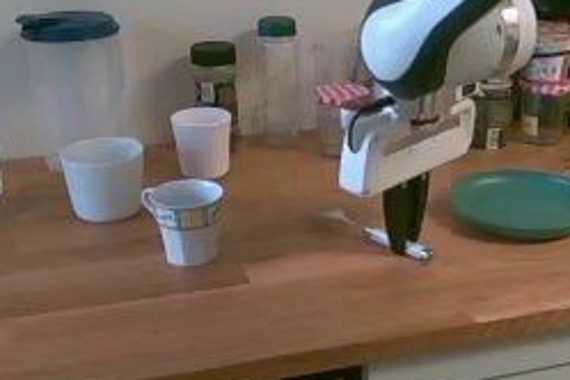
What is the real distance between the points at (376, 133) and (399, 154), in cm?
5.1
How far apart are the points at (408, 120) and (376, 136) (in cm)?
5.4
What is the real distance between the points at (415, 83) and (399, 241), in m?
0.275
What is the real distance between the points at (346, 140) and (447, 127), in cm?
15.3
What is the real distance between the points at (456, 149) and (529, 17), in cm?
22.5
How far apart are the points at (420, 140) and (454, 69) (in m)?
0.185
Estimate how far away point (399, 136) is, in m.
0.946
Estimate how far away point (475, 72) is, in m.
0.825
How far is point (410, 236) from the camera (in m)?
1.045
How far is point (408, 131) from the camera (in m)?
0.956
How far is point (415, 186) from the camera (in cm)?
101.6
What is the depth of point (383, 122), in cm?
92.9
